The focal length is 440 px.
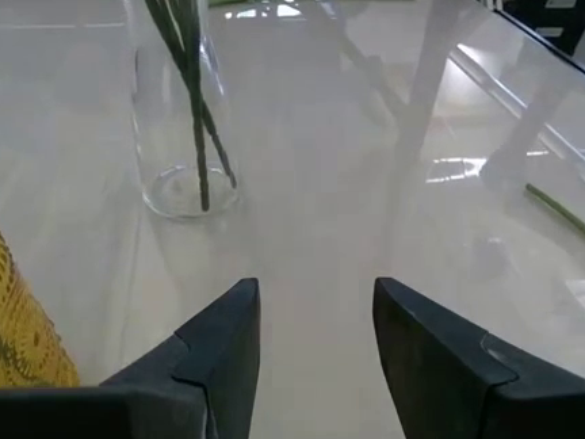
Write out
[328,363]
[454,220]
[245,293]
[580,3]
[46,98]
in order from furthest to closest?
[580,3] → [46,98] → [454,220] → [328,363] → [245,293]

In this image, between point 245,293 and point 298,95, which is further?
point 298,95

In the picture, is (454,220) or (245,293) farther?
(454,220)

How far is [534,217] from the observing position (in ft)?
0.875

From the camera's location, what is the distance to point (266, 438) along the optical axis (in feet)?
0.544

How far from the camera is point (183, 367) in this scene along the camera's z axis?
63 millimetres

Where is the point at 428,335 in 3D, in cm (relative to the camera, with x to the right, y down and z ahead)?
(2.3, 2.0, 7.6)

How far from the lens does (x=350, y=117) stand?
0.348m

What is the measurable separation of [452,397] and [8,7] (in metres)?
0.651

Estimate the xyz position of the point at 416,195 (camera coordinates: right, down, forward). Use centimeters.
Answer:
(7.8, -1.5, 27.9)

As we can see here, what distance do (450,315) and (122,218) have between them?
214 mm

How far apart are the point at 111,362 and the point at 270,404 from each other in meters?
0.071

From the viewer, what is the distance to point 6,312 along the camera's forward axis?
116mm

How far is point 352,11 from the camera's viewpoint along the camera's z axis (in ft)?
1.749

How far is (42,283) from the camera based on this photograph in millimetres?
216

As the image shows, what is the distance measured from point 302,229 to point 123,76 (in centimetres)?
25.0

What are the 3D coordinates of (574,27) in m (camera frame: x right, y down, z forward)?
(0.418, -0.284, 0.663)

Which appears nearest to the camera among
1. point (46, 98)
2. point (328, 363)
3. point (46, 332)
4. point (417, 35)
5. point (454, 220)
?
point (46, 332)

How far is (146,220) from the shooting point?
0.832ft

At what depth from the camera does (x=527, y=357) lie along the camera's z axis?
0.068 m

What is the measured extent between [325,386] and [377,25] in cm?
43.5

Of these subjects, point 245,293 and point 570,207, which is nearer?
point 245,293

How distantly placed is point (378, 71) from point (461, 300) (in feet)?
0.851
